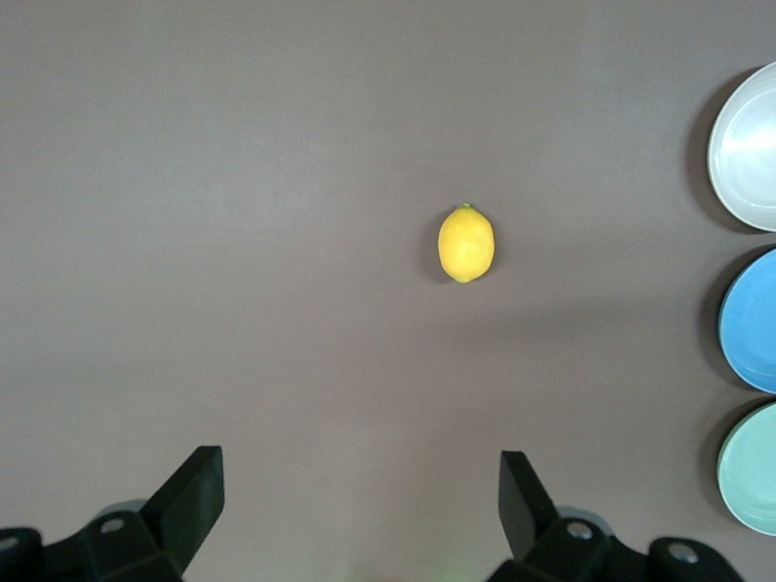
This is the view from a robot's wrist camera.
tool tip to the lemon along axis:
0.38 meters
the lemon vertical offset from gripper line, end-effector frame:
up by 0.09 meters
lateral correction for the lemon:
right
